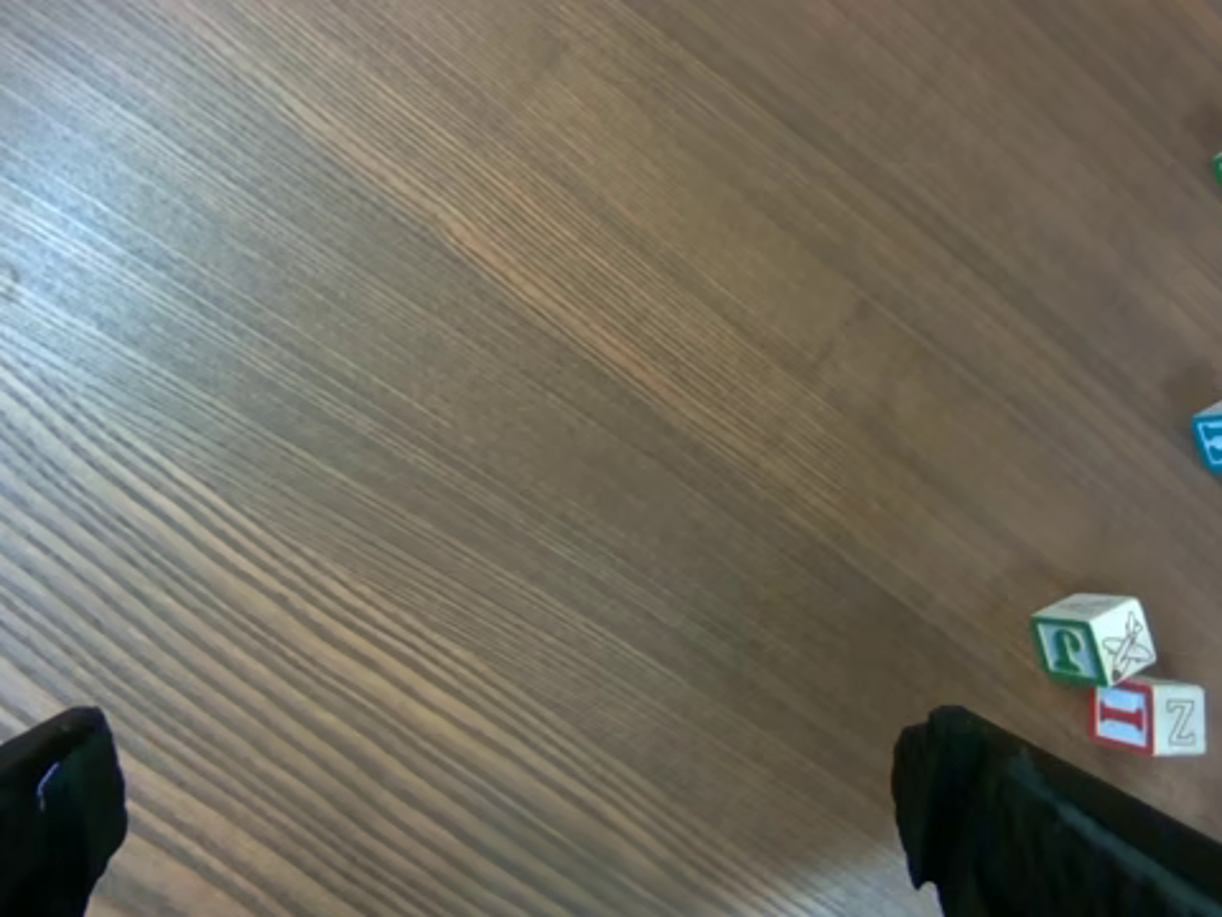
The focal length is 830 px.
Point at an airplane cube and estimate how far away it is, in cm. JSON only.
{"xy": [1093, 638], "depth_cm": 34.3}
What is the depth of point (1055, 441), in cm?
38.5
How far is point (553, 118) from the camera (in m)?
0.328
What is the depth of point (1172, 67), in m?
0.434
